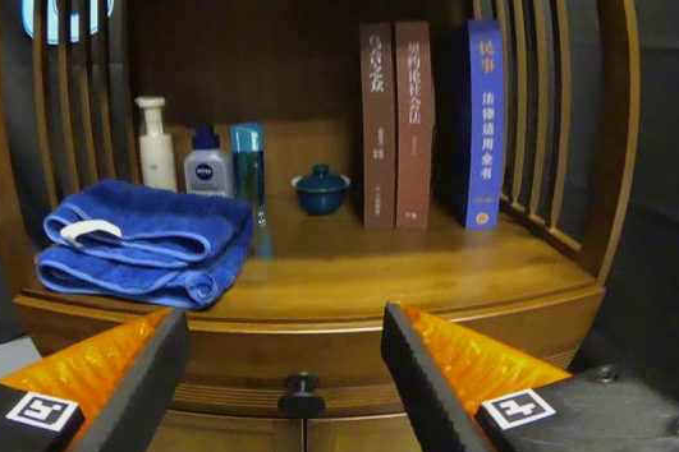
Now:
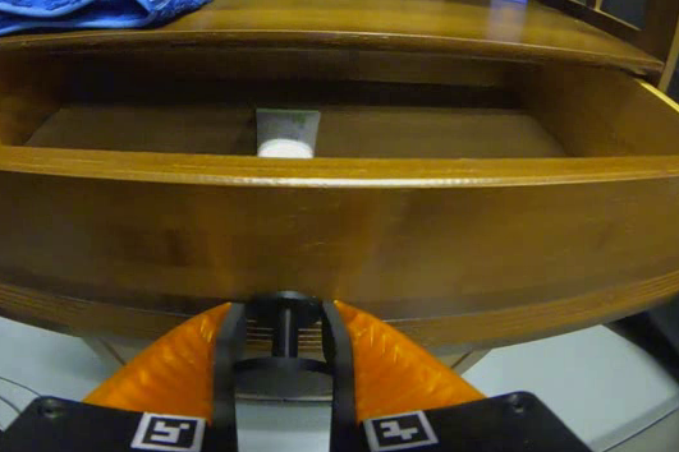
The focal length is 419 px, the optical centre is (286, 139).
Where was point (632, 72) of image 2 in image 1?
[569, 295]
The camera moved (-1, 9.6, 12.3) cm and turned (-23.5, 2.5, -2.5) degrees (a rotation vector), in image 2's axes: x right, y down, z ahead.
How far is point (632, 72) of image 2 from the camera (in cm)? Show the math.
In image 1: (569, 295)
Lens distortion: too large to triangulate
Estimated depth ≈ 21.8 cm
